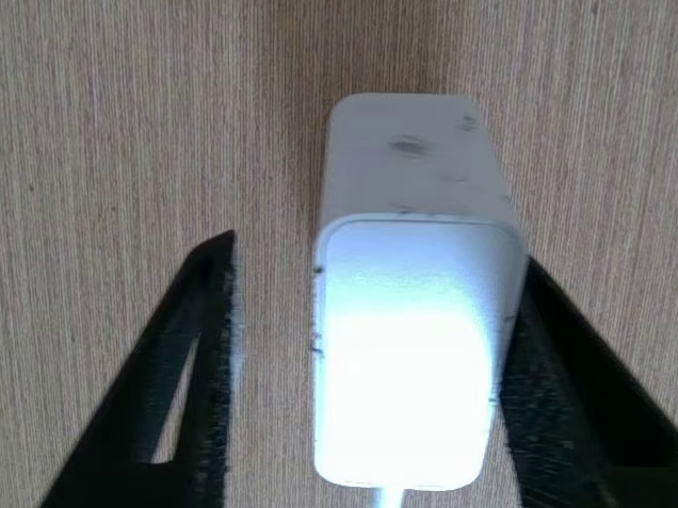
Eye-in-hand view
> Estimate depth: the spot at (x=496, y=30).
Approximately 13.9 cm
> Quick one: depth of the spot at (x=130, y=201)?
Approximately 14.6 cm
> What is the direct line distance between the spot at (x=496, y=30) and the spot at (x=553, y=87)?
Approximately 1.6 cm
> Report the depth value at the spot at (x=601, y=205).
Approximately 14.9 cm
> Check whether the spot at (x=97, y=289) lies at a greater depth than the spot at (x=527, y=359). Write 1 for yes and 0 for no.
1
> How far do you reckon the spot at (x=97, y=289) is from the spot at (x=371, y=251)?
Approximately 7.7 cm
> how far is it the spot at (x=130, y=201) to the spot at (x=601, y=205)
Approximately 9.8 cm
